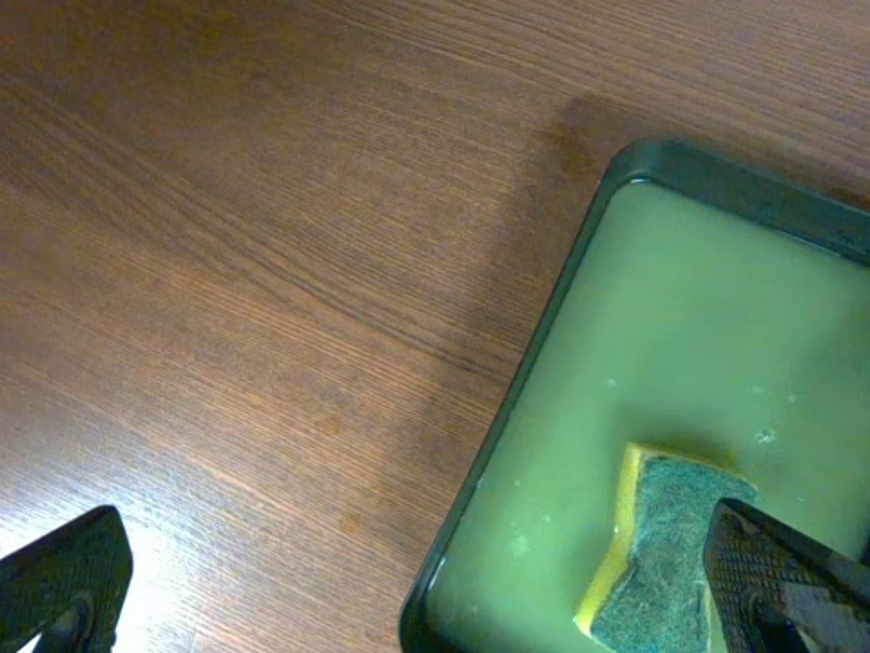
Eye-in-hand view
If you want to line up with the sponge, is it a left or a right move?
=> right
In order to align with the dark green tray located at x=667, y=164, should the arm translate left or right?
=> right
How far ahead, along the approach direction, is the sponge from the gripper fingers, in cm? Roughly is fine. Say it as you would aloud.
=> eleven centimetres
